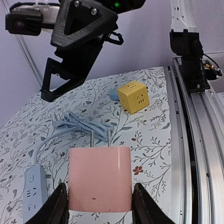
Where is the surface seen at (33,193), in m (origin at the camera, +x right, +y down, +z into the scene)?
(-0.141, 0.150, 0.240)

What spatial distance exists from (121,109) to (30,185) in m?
0.297

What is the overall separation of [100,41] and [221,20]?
619 millimetres

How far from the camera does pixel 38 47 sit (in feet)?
2.503

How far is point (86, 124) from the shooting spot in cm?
35.4

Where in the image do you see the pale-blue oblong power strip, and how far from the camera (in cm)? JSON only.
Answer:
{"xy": [35, 191], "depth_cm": 24.3}

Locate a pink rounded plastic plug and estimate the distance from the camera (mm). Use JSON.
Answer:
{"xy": [99, 180], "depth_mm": 90}

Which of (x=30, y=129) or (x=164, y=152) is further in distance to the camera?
(x=30, y=129)

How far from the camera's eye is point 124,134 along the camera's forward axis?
351 millimetres

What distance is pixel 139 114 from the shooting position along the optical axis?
1.301ft

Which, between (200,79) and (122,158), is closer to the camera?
(122,158)

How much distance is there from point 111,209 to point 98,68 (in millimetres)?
732

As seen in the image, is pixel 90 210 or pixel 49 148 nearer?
pixel 90 210

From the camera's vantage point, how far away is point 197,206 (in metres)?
0.180

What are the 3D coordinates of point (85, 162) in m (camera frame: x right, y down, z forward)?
(-0.017, 0.032, 0.096)

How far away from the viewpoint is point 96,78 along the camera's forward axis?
2.606 feet

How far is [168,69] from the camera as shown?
0.590m

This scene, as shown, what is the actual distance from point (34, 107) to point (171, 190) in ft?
2.182

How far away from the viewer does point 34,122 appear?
1.784 ft
